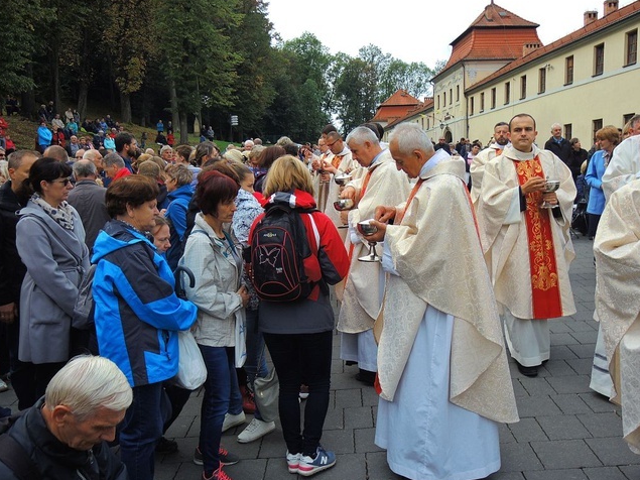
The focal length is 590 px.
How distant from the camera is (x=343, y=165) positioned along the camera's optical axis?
7886 millimetres

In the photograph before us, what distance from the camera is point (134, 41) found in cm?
3907

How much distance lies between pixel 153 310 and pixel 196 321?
40 cm

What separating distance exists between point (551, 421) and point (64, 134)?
26.5 m

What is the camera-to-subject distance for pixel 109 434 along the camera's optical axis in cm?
212

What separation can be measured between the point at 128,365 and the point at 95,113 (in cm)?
5004

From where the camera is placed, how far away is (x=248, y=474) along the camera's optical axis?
3.79m

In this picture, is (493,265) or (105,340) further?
(493,265)

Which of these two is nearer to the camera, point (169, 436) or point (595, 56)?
point (169, 436)

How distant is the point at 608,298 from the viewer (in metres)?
3.34

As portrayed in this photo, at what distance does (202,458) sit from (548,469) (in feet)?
7.29

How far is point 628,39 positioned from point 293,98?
1821 inches

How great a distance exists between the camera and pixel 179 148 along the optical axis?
9049 mm

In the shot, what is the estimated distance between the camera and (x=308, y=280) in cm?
347

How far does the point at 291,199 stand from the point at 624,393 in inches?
85.0

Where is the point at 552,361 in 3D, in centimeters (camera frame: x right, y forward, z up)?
(220, 552, -115)

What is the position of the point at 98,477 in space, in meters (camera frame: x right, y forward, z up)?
(-0.84, 2.23, -0.90)

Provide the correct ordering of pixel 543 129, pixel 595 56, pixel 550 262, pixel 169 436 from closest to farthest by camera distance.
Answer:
1. pixel 169 436
2. pixel 550 262
3. pixel 595 56
4. pixel 543 129

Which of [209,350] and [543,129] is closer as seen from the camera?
[209,350]

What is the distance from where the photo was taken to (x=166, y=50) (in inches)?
1549

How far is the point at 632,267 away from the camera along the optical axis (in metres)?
3.18

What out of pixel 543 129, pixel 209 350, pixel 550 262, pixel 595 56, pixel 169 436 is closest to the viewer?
pixel 209 350

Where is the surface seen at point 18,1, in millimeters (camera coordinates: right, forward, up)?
(-11886, 23212, 9404)
